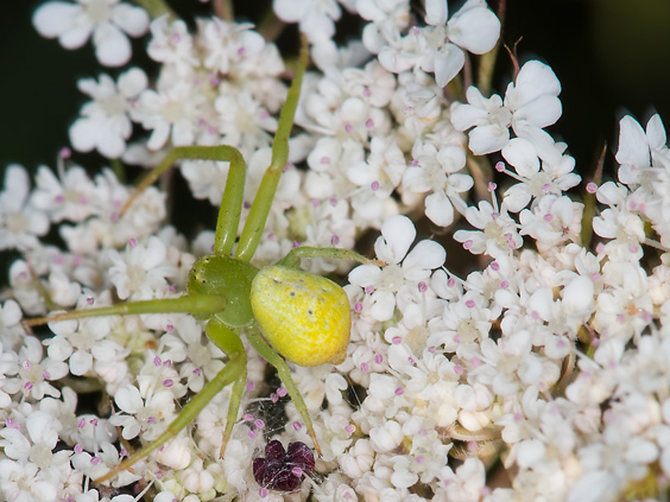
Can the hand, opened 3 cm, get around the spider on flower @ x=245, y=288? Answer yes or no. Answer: Yes
